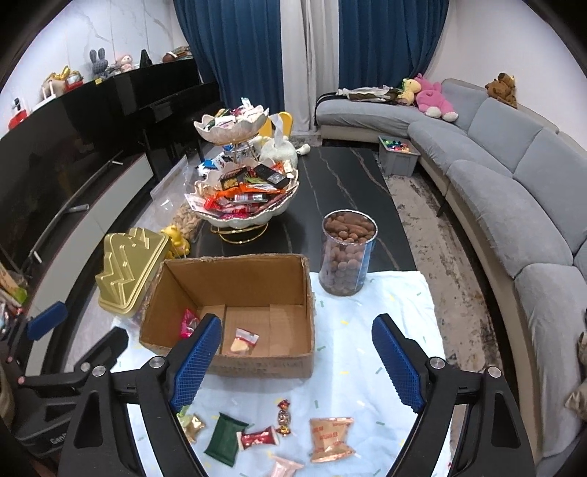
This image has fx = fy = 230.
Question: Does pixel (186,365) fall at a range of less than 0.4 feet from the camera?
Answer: Yes

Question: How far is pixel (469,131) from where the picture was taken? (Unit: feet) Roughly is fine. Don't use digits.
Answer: Four feet

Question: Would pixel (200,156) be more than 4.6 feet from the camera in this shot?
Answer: Yes

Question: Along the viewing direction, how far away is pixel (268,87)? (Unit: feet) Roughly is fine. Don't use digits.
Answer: Six feet

